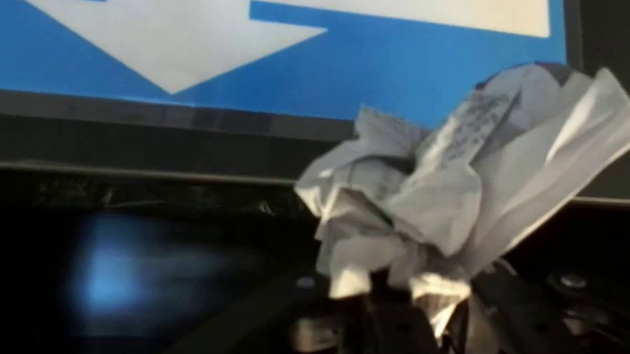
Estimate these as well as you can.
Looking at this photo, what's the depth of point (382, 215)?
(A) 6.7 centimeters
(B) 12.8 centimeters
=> B
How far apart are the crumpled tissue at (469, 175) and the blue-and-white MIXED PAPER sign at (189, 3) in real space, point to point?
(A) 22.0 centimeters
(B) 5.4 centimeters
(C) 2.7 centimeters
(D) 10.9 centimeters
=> D
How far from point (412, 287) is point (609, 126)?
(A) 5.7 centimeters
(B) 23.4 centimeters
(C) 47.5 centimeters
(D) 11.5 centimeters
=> A
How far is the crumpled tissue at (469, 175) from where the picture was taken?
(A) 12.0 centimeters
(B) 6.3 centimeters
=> A
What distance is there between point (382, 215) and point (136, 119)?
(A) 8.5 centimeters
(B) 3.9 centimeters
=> A
